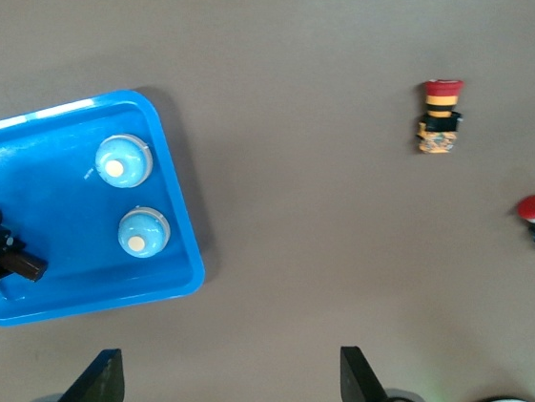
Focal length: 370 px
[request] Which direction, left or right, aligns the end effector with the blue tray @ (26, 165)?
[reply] left
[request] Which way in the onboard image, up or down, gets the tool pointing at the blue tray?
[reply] up
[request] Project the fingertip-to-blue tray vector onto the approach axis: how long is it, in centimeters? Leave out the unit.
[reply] 31.0
